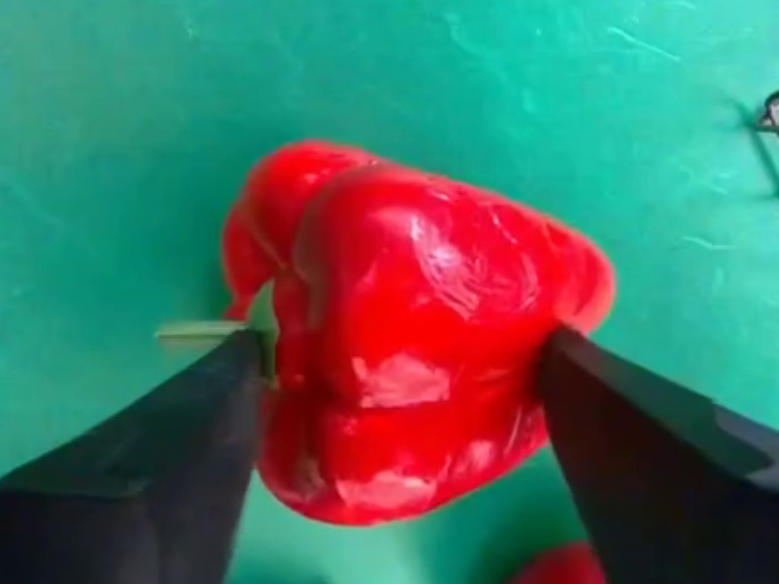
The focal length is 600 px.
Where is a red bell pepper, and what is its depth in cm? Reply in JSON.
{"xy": [428, 275], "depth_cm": 9.1}
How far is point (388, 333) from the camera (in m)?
0.090
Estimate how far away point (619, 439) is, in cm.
7.9
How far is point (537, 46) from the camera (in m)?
0.153
